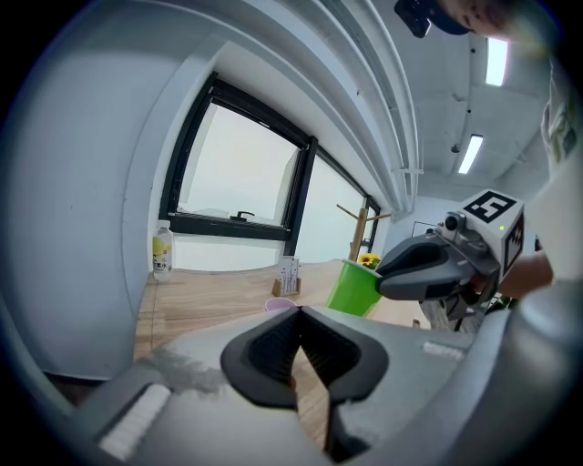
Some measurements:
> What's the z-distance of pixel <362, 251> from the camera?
2.651 m.
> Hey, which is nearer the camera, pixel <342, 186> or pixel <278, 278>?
Pixel <278, 278>.
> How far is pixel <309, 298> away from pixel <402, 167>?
1.935 m.
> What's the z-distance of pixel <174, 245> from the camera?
0.626 m.
